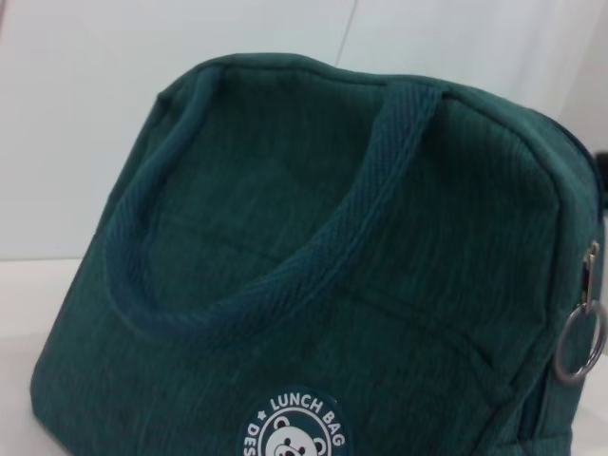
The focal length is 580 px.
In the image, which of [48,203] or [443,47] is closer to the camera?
[48,203]

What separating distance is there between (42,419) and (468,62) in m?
0.882

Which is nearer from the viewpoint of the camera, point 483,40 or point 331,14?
point 331,14

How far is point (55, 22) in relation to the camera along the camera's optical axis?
0.403 meters

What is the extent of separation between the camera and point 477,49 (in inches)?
38.07

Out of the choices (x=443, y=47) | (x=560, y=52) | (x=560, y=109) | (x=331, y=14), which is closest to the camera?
(x=331, y=14)

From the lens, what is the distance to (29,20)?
1.278ft

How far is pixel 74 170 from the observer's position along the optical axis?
45.7 centimetres

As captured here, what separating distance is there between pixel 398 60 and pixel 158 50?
40.1 centimetres

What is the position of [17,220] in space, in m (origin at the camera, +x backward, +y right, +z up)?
(-0.434, -0.209, 0.007)

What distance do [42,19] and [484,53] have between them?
31.35 inches

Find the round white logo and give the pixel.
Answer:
[290,427]

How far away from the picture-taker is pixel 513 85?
1178 millimetres

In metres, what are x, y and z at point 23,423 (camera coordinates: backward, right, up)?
(-0.268, -0.126, -0.089)

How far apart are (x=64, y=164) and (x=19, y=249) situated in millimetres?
72

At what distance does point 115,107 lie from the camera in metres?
0.465

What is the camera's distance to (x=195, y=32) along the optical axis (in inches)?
19.72

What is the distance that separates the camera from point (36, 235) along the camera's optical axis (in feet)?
1.480
